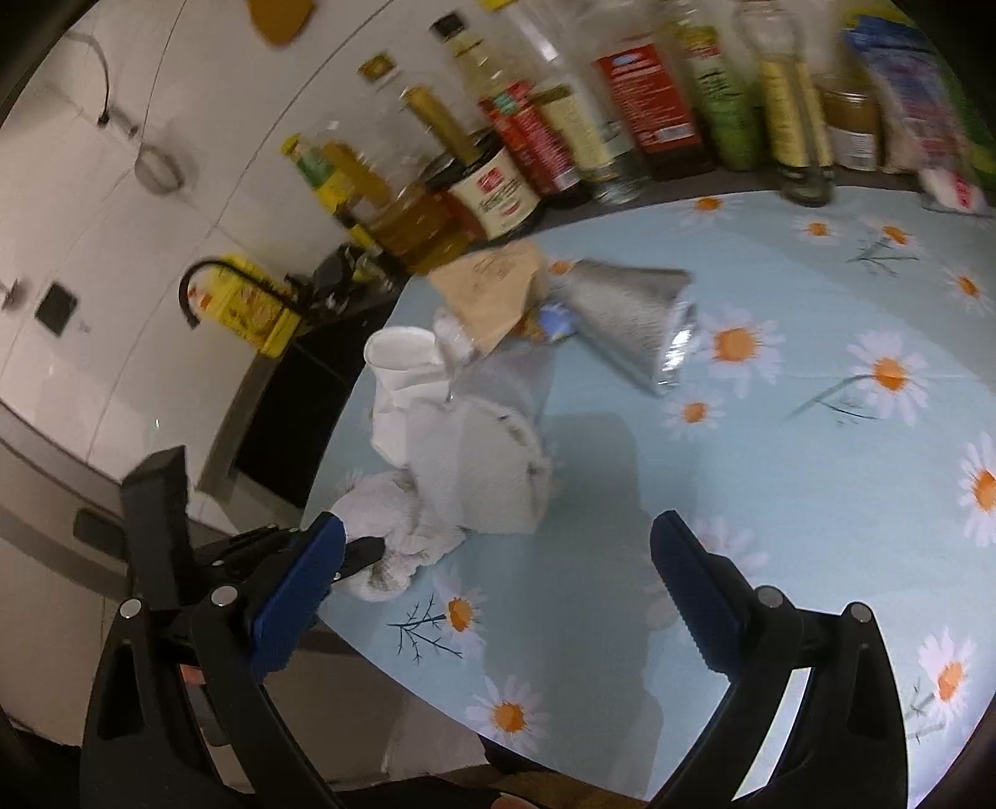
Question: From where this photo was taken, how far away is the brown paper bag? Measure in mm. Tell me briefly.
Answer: Estimated at 274 mm.

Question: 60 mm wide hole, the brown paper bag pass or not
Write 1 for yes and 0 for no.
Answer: 0

